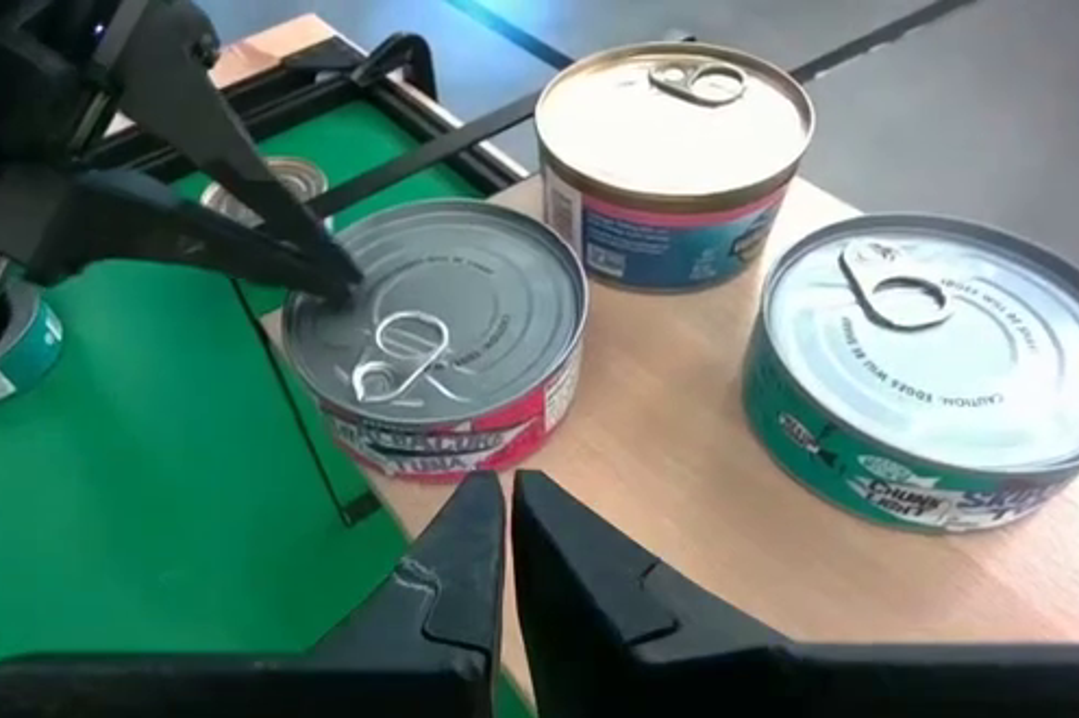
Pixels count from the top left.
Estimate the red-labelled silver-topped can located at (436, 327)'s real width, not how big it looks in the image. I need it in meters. 0.083
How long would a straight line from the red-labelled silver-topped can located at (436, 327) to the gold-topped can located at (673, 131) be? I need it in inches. 4.0
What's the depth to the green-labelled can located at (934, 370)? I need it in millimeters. 169
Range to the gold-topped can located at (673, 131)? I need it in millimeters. 221
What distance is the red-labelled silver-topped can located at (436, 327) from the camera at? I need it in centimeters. 19.4
